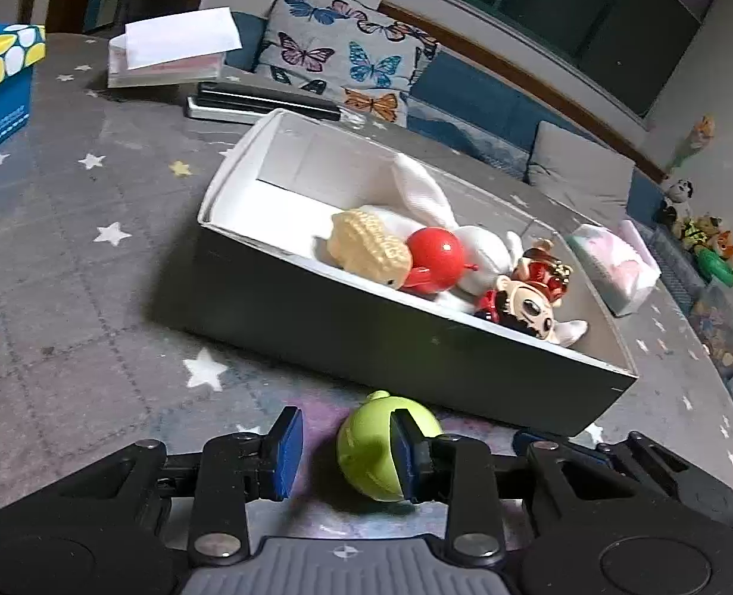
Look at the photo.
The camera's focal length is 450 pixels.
The camera depth at the point at (182, 264) is 262 millimeters.
The estimated distance from the point at (530, 309) to the red ball at (437, 258) is 75 millimeters.
The red ball at (437, 258) appears at a camera distance of 312 millimeters.
Of the beige toy at (371, 249) and the white paper box at (172, 47), the one sitting further away is the white paper box.
In terms of distance to the camera, between the pale packet at (615, 264) and the point at (13, 85) the larger belongs to the pale packet at (615, 264).
From the viewpoint of this photo, the point at (530, 309) is 286 millimeters away.
The camera's distance to the doll at (529, 303) comes out to 286 millimeters.
Comparing the point at (685, 82) and the point at (119, 521), the smaller distance from the camera belongs to the point at (119, 521).
